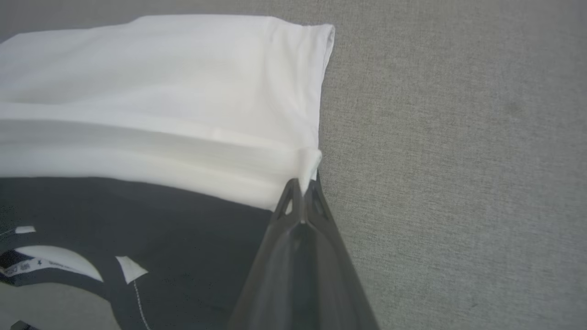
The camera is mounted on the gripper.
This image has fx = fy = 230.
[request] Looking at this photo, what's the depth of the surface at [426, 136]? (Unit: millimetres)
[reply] 158 mm
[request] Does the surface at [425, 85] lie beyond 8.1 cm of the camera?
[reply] yes
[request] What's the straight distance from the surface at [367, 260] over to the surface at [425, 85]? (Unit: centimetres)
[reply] 13.4 cm
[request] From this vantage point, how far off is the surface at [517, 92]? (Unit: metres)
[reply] 0.163 m
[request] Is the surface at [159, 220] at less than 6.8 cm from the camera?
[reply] no
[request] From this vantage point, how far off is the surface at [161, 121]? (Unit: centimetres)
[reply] 14.7 cm
